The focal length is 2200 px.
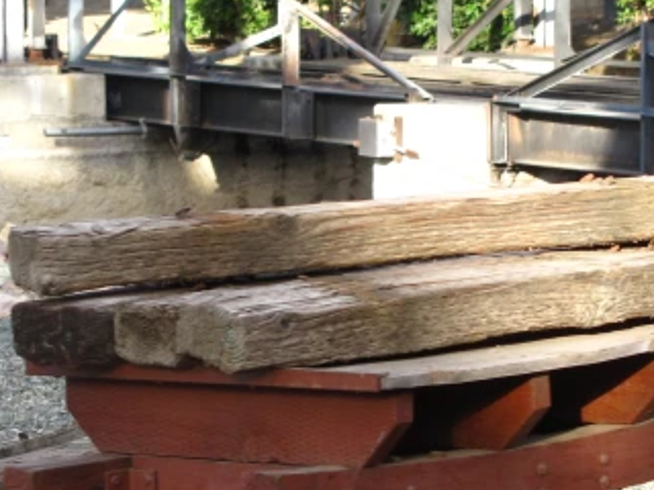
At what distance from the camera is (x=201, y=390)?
441 cm

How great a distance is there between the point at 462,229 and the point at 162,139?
656 inches

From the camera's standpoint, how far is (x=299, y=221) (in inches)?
179

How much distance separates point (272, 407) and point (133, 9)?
2773 cm

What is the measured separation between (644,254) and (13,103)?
16664mm

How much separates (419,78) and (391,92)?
199 cm

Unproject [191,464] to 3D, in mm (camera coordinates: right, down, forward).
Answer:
(-275, 445, 4445)

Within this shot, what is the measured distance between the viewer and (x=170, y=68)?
2012 centimetres

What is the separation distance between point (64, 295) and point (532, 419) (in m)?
0.99

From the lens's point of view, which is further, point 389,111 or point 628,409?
point 389,111

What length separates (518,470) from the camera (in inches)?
179

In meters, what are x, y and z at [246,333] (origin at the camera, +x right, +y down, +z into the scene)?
(-0.15, 0.17, 4.10)

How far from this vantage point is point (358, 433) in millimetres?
4208

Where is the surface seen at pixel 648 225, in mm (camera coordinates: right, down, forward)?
(750, -45, 5120)

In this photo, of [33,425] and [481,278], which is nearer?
[481,278]

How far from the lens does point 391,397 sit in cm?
416

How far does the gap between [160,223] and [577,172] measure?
468 inches

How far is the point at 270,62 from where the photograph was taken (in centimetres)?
2156

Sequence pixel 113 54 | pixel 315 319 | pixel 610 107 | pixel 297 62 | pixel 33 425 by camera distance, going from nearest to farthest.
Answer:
pixel 315 319 < pixel 33 425 < pixel 610 107 < pixel 297 62 < pixel 113 54

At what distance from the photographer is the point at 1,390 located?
10029 mm

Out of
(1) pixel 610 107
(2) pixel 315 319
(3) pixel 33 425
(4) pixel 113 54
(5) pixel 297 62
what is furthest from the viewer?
(4) pixel 113 54

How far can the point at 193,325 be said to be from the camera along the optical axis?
4193 mm

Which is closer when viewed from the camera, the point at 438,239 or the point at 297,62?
the point at 438,239
